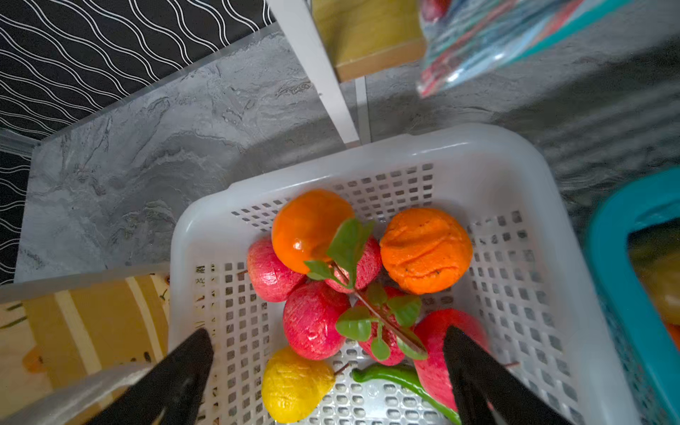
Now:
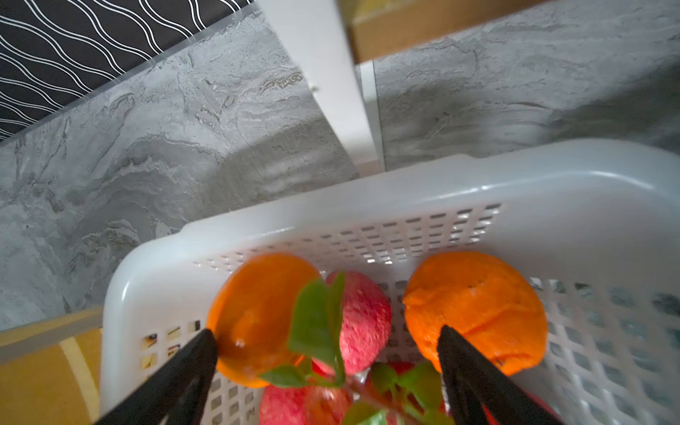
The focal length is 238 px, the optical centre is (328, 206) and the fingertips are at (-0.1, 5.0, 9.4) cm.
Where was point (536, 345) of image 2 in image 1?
[461, 260]
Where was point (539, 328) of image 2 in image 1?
[463, 249]
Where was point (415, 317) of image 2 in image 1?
[386, 249]
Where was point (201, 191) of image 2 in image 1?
[226, 176]
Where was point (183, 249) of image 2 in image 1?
[232, 200]
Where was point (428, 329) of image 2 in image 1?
[394, 256]
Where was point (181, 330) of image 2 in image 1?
[219, 267]
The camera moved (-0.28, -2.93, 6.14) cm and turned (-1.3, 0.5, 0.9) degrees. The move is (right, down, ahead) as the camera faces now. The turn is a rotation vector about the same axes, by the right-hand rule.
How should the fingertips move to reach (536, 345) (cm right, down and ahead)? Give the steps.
Same point in image 1: (461, 260)
Lens distortion: small
Without the rotation = (461, 260) rotated by (1.3, -0.5, -0.9) degrees = (458, 252)
Shift in y = 252 - 345 = -93 px
Pixels from centre = 252 - 206 = 46 px
Depth = (focal length × move down - pixels from centre × move ahead) / shift = (238 × (-2.93) - 46 × 6.14) / (-93) = (-697.34 - 282.44) / (-93) = -979.78 / (-93) = 10.5 cm
Right of the camera ≈ 9.2 cm
Down from the camera ≈ 5.7 cm
From the fingertips = (right, down, depth) - fingertips = (9.2, 5.7, 10.5) - (-0.1, 5.0, 9.4) = (9.3, 0.7, 1.1) cm
Would the fingertips close on that exact spot? no
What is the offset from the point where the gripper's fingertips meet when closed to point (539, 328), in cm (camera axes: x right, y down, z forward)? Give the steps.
Same point in image 1: (463, 249)
Lens distortion: small
Without the rotation = (463, 249) rotated by (1.3, -0.5, -0.9) degrees = (460, 241)
Shift in y = 241 - 328 = -87 px
Pixels from centre = 241 - 206 = 35 px
Depth = (focal length × move down - pixels from centre × move ahead) / shift = (238 × (-2.93) - 35 × 6.14) / (-87) = (-697.34 - 214.9) / (-87) = -912.24 / (-87) = 10.5 cm
Right of the camera ≈ 9.4 cm
Down from the camera ≈ 5.0 cm
From the fingertips = (right, down, depth) - fingertips = (9.4, 5.0, 10.5) - (-0.1, 5.0, 9.4) = (9.5, 0.0, 1.1) cm
Would the fingertips close on that exact spot? no
